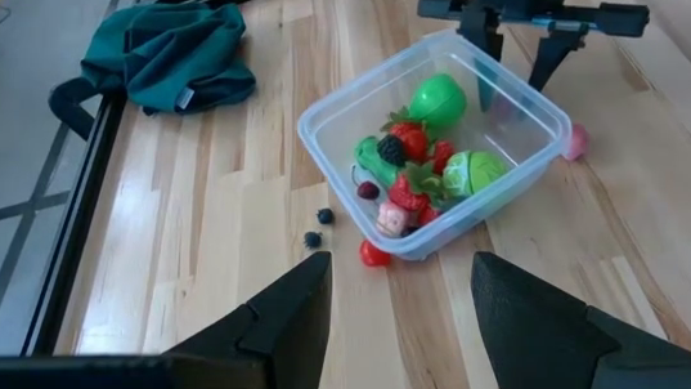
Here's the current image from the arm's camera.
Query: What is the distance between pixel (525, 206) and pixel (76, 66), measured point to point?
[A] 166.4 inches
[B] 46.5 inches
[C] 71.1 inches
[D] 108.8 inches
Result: D
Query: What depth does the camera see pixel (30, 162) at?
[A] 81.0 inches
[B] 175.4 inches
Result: A
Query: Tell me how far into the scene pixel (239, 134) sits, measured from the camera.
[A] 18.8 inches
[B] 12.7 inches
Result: A
